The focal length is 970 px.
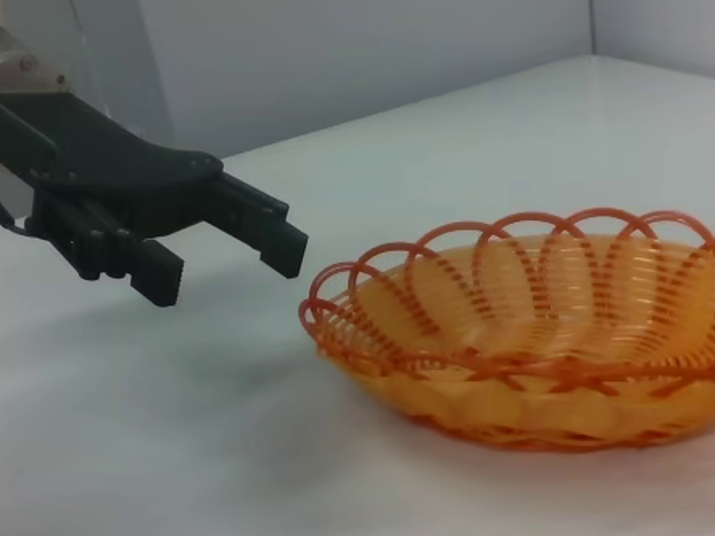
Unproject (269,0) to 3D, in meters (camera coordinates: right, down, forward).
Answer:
(-0.057, -0.172, 0.637)

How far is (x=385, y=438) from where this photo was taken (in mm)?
302

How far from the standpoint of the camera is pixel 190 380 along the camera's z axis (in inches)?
14.35

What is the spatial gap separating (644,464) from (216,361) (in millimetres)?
173

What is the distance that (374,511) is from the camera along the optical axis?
0.269 metres

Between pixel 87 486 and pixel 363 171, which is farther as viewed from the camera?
pixel 363 171

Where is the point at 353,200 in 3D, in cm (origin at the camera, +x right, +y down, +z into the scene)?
(-0.2, -3.6, 51.9)

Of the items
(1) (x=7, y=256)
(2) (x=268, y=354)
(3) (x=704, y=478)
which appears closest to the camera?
(3) (x=704, y=478)

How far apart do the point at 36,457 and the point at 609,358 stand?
0.639ft

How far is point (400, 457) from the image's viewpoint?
0.951 ft

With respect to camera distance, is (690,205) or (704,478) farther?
(690,205)

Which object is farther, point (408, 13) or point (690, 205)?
point (408, 13)

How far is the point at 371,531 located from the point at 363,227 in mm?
237

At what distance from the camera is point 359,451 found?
0.298 metres

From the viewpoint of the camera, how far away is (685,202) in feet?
1.404

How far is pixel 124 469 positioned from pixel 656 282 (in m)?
0.180

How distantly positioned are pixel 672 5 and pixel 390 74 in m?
0.185

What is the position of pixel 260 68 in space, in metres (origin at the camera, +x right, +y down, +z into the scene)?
(-0.065, -0.132, 0.652)

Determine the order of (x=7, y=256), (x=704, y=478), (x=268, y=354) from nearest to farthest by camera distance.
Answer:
(x=704, y=478), (x=268, y=354), (x=7, y=256)

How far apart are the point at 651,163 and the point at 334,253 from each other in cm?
16.2

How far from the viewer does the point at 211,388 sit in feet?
1.166

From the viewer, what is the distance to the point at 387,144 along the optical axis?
610 millimetres

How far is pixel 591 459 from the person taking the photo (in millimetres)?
272
